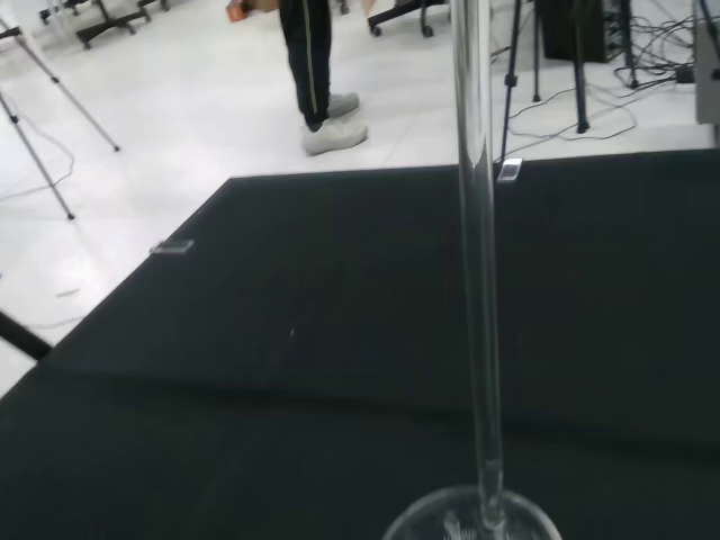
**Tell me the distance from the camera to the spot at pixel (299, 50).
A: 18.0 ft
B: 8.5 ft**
B

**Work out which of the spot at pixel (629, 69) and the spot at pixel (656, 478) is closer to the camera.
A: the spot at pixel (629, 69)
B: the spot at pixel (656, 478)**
B

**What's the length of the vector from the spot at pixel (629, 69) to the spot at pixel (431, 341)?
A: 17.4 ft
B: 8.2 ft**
B

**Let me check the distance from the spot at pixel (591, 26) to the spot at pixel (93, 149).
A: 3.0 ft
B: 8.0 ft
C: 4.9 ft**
B

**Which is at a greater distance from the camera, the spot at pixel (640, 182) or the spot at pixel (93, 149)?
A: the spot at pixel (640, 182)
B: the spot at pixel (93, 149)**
B

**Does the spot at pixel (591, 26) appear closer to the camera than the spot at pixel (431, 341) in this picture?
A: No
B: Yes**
A

